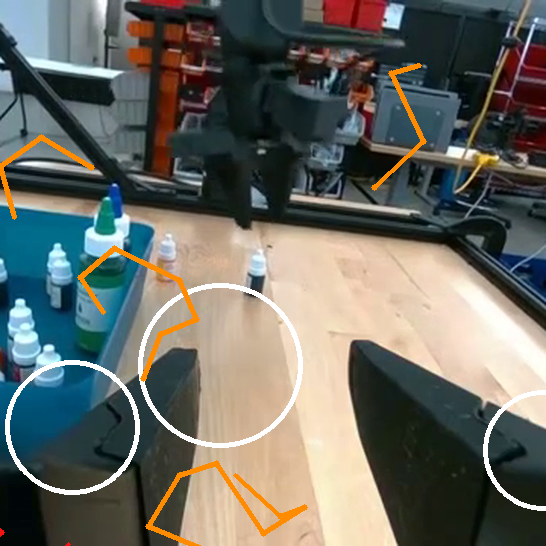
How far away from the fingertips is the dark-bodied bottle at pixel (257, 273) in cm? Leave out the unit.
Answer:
38.6
